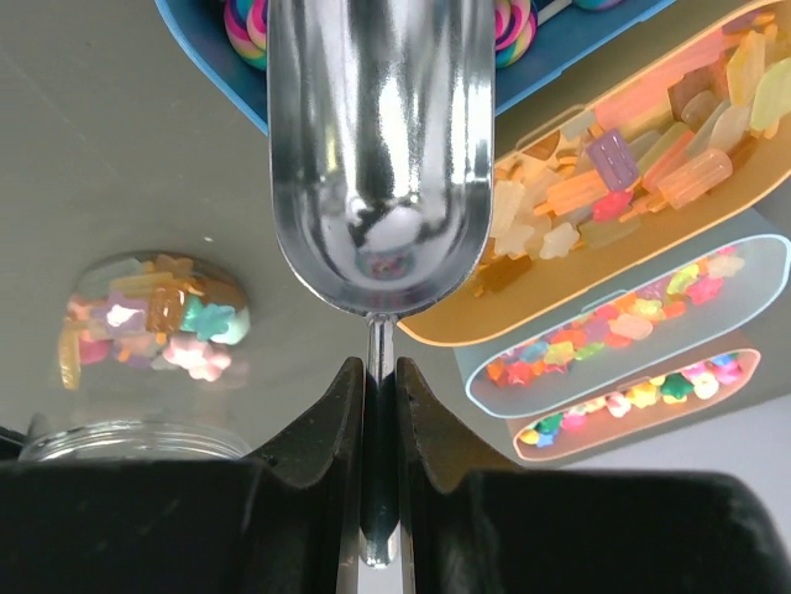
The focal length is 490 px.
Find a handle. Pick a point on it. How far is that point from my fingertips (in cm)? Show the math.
Where the fingertips would meet: at (383, 367), depth: about 14.9 cm
Handle: at (380, 423), depth: about 11.6 cm
Ahead = object depth - fingertip depth = 11.6 - 14.9 = -3.3 cm
Right of the fingertips: about 0.0 cm
Down from the fingertips: about 0.9 cm
Straight-line distance = sqrt(ahead^2 + right^2 + down^2) = sqrt((-3.3)^2 + 0.0^2 + 0.9^2) = 3.4 cm
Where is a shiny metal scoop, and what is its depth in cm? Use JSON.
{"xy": [380, 83], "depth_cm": 10.8}
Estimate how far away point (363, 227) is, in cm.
12.1
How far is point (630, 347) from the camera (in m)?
0.325
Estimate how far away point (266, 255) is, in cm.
23.6
